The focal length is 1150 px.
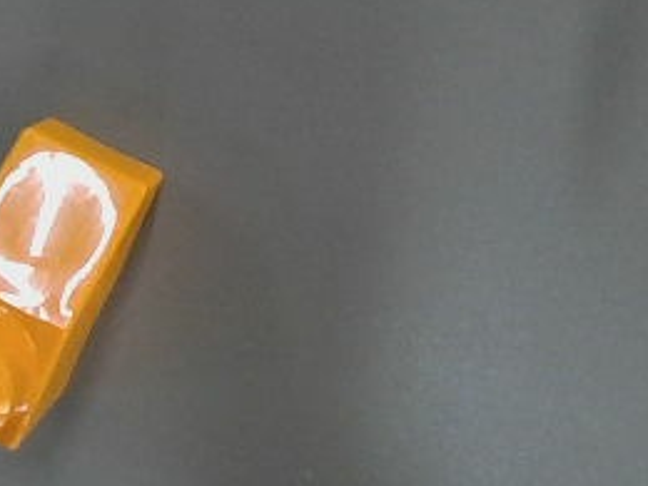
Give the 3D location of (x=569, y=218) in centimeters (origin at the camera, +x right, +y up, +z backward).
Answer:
(5.5, 0.6, -26.8)

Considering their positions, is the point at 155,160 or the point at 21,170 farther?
the point at 155,160

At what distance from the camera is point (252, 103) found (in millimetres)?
266

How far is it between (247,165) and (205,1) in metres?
0.039

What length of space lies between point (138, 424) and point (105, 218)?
0.203 feet

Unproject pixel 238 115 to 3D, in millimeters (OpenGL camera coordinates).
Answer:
(-20, 30, -267)

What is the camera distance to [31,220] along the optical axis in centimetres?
24.7

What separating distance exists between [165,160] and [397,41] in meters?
0.061

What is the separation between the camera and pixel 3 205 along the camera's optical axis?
247mm

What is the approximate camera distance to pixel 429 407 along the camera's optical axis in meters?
0.280

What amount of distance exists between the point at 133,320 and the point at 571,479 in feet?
0.364

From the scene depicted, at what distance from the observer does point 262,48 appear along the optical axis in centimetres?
26.3

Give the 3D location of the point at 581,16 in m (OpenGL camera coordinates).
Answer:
(0.057, 0.050, -0.258)

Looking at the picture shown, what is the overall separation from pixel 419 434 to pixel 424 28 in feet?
0.317

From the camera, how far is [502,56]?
0.855ft

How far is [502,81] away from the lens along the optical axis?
0.262 meters

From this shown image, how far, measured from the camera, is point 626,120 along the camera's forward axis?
0.262 metres

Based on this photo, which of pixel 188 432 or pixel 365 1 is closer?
pixel 365 1

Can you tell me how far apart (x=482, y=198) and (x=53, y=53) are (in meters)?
0.106

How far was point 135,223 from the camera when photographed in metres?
0.259
